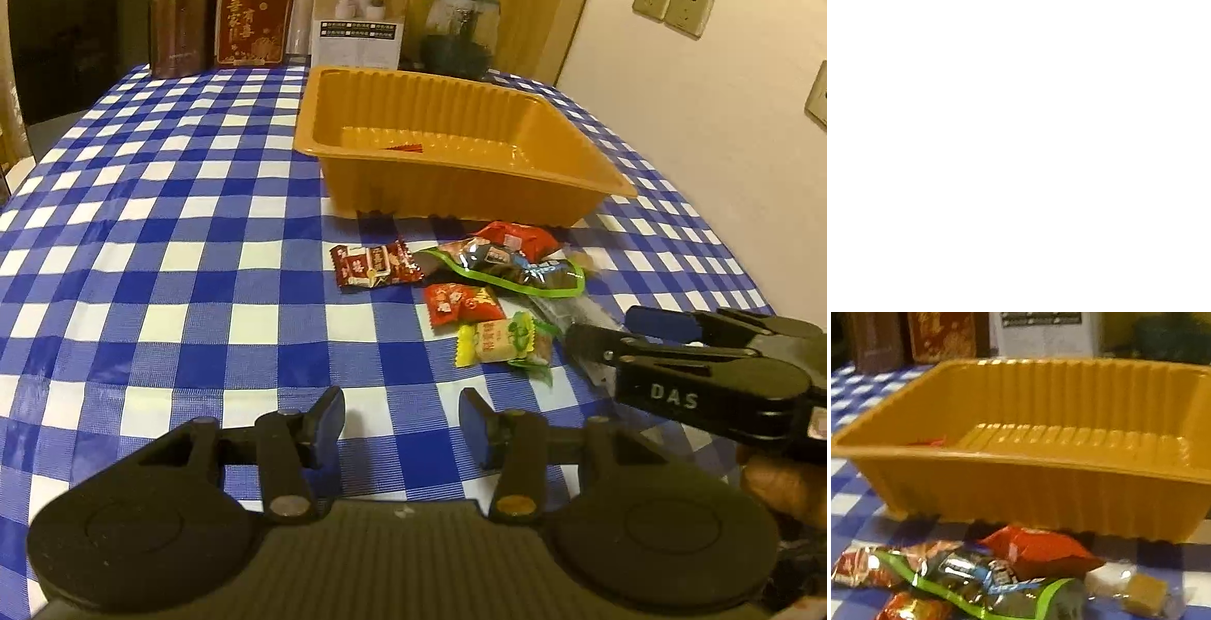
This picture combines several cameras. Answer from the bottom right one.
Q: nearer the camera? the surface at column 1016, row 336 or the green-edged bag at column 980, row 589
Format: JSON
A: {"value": "green-edged bag at column 980, row 589"}
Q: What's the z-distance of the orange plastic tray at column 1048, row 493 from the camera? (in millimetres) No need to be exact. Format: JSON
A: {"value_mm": 246}
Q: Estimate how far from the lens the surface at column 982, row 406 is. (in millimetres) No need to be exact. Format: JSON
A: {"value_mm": 435}
